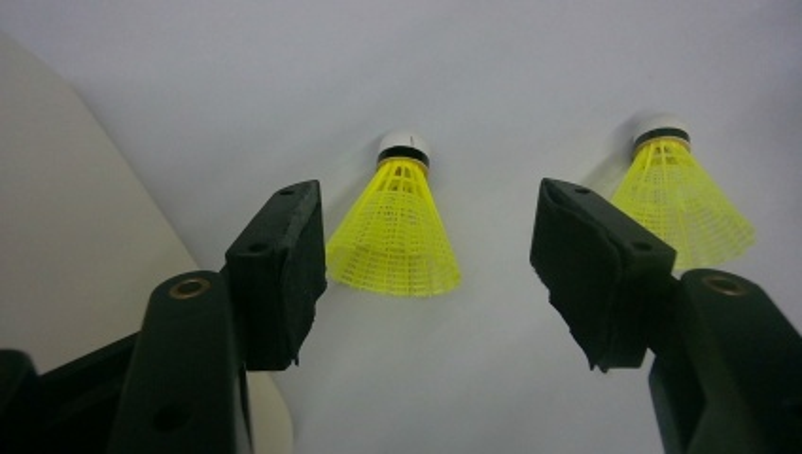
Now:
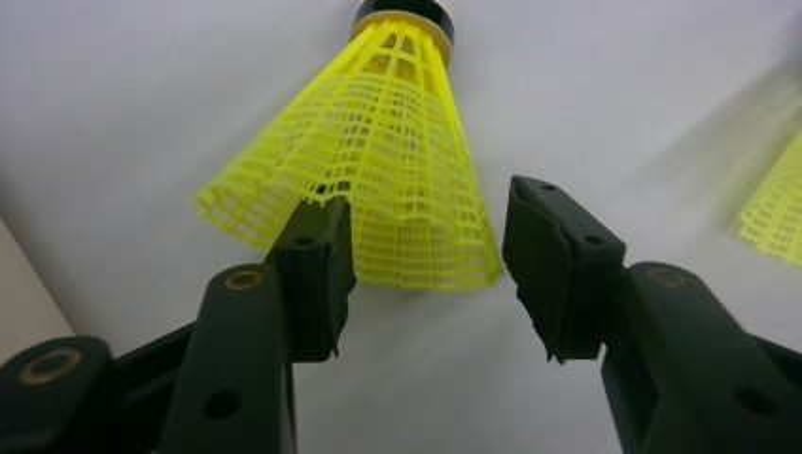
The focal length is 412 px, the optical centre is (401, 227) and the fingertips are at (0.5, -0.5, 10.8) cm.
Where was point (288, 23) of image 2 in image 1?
[339, 156]
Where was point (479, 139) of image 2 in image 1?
[447, 213]
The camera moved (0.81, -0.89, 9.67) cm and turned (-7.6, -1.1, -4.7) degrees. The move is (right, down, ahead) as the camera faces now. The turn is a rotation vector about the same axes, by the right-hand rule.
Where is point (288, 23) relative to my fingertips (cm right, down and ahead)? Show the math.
Match in image 1: (339, 156)
Lens distortion: small
With the camera's turn undone = (339, 156) rotated by (7.6, 1.1, 4.7) degrees = (354, 94)
Parallax in y = 94 − 23 = 71 px
Pixels from centre = 94 − 227 = -133 px
Depth = (focal length × move down − pixels from centre × move ahead) / parallax = (412 × (-0.89) − (-133) × 9.67) / 71 = (-366.68 − (-1286.11)) / 71 = 919.43 / 71 = 12.9 cm
Right of the camera = (x − centre x) × depth / focal length = (288 − 401) × 12.9 / 412 = -3.5 cm
Down from the camera = (y − centre y) × depth / focal length = (23 − 227) × 12.9 / 412 = -6.4 cm
From the fingertips = (right, down, depth) − fingertips = (-3.5, -6.4, 12.9) − (0.5, -0.5, 10.8) = (-4.0, -5.9, 2.1) cm
Would closing now pinch that exact spot? no
